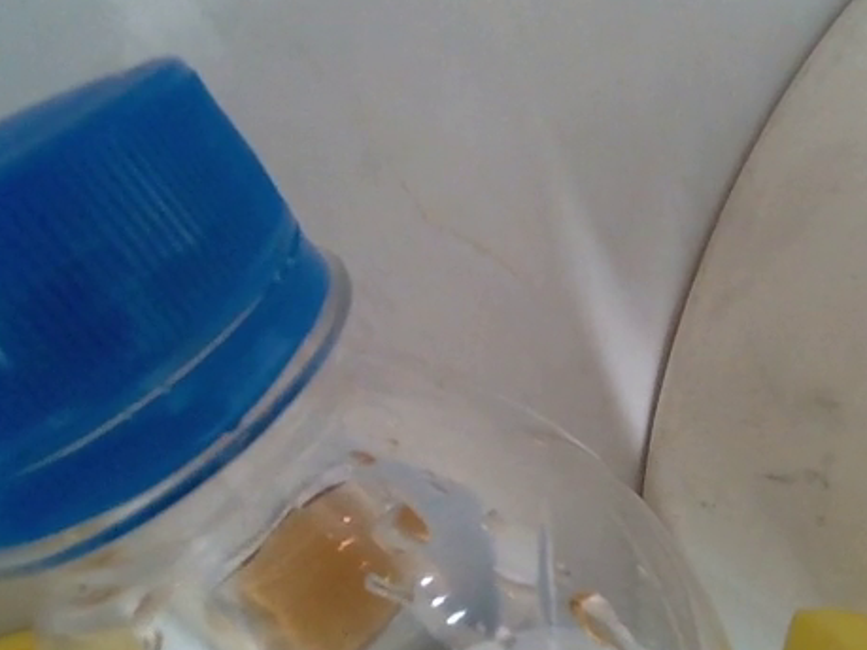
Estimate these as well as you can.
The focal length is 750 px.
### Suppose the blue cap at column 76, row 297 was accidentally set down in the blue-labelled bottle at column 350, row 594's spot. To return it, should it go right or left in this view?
left

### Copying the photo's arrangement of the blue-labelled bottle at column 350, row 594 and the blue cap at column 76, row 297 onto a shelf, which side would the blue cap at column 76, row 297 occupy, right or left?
left

